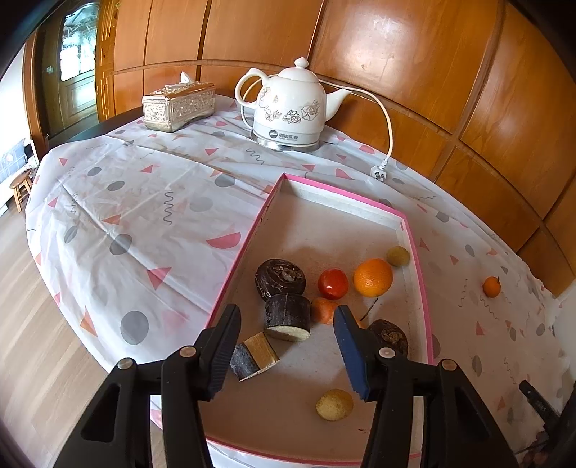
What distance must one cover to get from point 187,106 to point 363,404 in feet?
2.019

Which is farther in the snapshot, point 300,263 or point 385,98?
point 385,98

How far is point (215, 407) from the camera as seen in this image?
12.5cm

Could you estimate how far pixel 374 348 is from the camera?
0.249 feet

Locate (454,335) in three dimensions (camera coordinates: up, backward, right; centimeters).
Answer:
(-10.7, -20.6, 21.3)

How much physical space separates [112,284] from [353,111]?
0.559 m

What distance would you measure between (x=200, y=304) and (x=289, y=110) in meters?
0.356

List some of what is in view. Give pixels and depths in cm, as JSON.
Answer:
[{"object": "red tomato-like fruit", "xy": [333, 283], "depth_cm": 19.3}, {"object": "shallow pink-rimmed tray", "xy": [336, 225], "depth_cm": 27.9}]

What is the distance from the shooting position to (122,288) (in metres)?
0.168

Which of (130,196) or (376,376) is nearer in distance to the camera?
(376,376)

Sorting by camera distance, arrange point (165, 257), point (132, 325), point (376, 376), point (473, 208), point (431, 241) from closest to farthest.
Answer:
point (376, 376), point (132, 325), point (165, 257), point (431, 241), point (473, 208)

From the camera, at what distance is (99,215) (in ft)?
0.707

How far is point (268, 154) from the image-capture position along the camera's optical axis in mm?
376

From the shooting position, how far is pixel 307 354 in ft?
0.548

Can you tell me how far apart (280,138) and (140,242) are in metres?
0.317

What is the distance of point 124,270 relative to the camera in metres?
0.179

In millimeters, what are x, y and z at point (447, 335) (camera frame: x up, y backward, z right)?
(-104, -204, 198)

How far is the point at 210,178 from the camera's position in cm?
30.2
